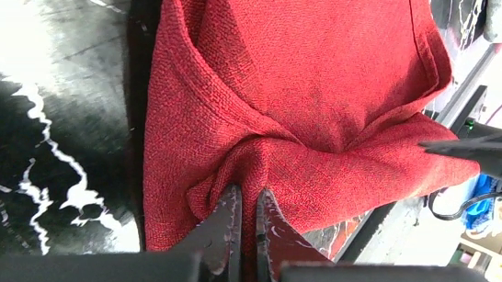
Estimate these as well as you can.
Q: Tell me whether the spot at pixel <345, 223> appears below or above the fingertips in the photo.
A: The spot at pixel <345, 223> appears below the fingertips in the photo.
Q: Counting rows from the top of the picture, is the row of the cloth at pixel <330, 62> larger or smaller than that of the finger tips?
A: The row number is smaller for the cloth at pixel <330, 62>.
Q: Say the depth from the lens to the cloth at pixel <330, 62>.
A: From the look of it, the cloth at pixel <330, 62> is 187 millimeters from the camera.
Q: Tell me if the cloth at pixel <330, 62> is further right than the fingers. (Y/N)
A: Y.
